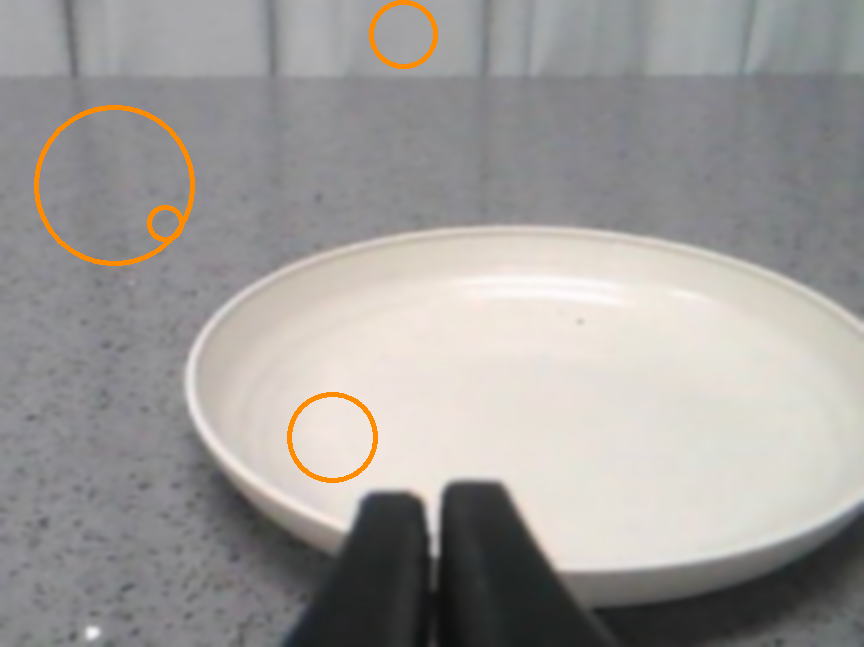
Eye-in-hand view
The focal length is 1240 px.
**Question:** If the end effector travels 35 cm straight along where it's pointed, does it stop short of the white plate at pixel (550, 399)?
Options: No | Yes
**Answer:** No

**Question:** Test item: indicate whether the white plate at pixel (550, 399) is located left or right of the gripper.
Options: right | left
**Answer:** right

